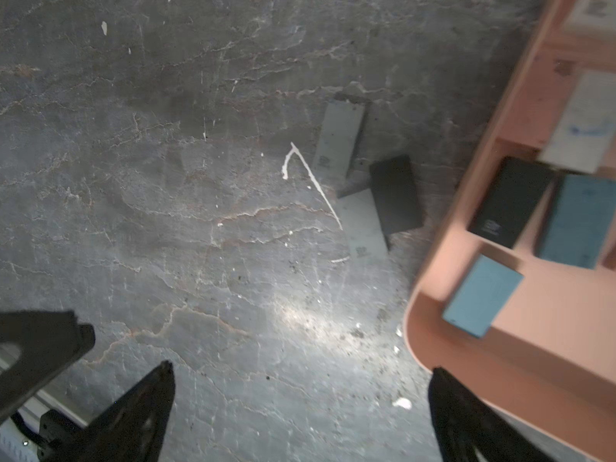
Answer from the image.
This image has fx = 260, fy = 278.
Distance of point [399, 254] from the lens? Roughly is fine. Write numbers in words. One hundred eighty-three millimetres
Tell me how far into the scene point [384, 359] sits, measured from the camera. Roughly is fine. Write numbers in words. One hundred ninety-four millimetres
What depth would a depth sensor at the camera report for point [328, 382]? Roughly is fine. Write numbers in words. Two hundred eight millimetres
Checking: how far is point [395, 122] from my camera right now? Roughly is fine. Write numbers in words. One hundred seventy-five millimetres
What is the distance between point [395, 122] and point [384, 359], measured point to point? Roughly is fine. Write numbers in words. One hundred fifty-eight millimetres
